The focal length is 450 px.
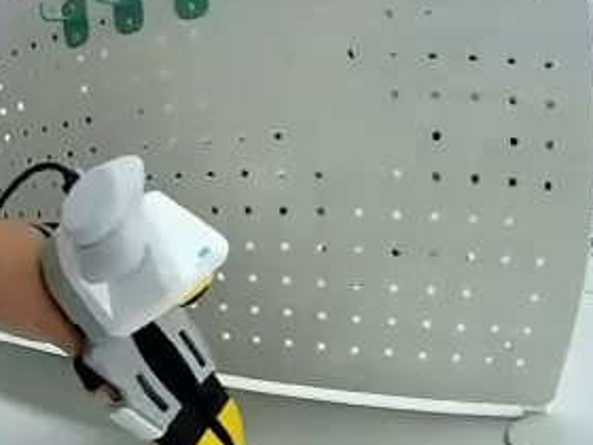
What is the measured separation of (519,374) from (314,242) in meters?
0.19

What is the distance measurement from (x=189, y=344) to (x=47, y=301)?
0.316ft

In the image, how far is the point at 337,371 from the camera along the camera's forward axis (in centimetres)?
33.5

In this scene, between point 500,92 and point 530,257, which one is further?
point 530,257

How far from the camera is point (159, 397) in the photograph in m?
0.23

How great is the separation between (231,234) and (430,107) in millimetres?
166

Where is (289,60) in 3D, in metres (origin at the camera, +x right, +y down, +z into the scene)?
(-0.001, -0.106, 0.282)

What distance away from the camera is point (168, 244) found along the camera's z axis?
194 millimetres

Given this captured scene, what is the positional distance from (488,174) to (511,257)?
0.06 metres

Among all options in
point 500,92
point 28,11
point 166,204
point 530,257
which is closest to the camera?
point 166,204

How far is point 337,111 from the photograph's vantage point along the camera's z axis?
0.934 ft

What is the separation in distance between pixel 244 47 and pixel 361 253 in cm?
15.9

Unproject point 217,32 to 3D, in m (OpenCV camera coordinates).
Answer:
(-0.049, -0.132, 0.286)

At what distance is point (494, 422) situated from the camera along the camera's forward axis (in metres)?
0.30

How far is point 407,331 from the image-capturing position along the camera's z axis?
313 mm

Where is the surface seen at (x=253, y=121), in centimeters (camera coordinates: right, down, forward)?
(-2.8, -6.9, 29.9)

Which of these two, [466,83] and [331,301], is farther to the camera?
[331,301]

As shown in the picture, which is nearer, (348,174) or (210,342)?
(348,174)

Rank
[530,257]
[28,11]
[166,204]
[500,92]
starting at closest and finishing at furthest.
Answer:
[166,204], [500,92], [530,257], [28,11]

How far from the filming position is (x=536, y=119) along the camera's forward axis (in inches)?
10.01

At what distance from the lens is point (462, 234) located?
28.6 centimetres

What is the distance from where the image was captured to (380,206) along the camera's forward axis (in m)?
0.29
